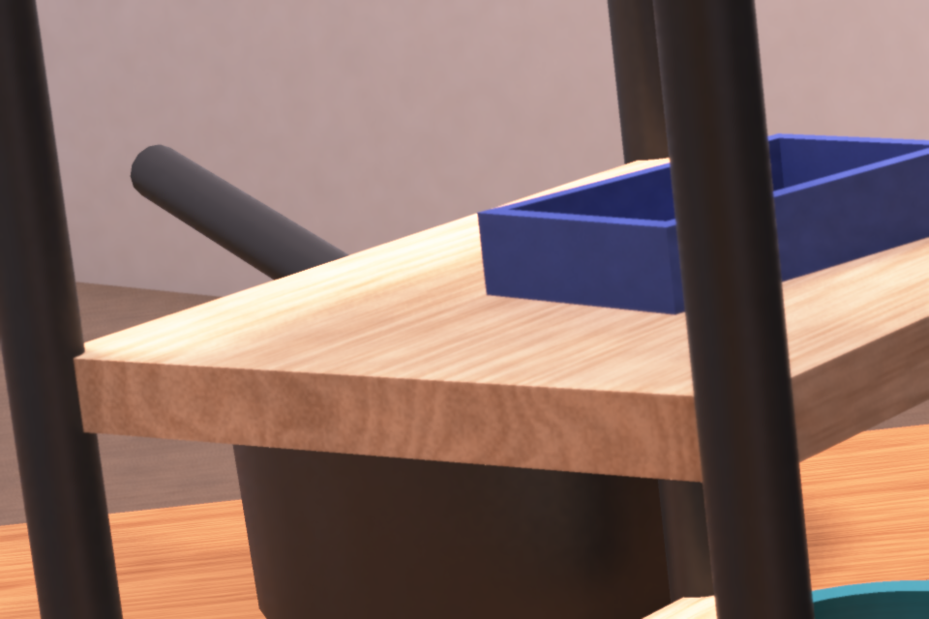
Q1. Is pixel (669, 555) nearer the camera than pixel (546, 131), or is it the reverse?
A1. pixel (669, 555)

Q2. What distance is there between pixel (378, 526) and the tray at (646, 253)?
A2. 11.5in

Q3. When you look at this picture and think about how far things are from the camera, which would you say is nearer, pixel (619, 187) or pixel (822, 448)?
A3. pixel (822, 448)

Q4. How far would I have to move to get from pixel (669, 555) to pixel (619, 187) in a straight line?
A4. 8.2in

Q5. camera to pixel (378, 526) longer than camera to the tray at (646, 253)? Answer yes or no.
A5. yes

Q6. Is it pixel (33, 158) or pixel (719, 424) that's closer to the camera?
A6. pixel (719, 424)

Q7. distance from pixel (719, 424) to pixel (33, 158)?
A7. 7.5in

